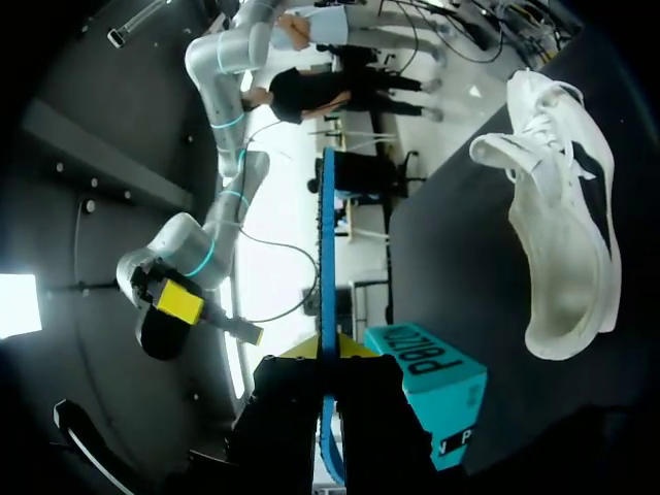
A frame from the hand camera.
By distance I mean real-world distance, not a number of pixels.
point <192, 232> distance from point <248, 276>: 3.0 metres
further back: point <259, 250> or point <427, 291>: point <259, 250>
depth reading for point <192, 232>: 0.4 metres
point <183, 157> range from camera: 2.7 metres
